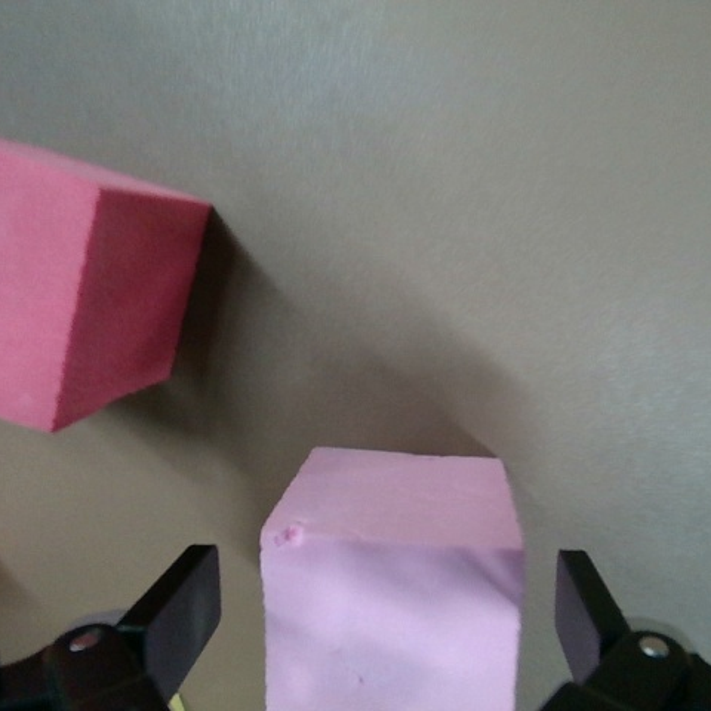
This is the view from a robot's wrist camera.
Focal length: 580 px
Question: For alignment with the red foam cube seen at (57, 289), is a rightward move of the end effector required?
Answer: No

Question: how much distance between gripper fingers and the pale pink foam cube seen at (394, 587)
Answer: 0.043 m

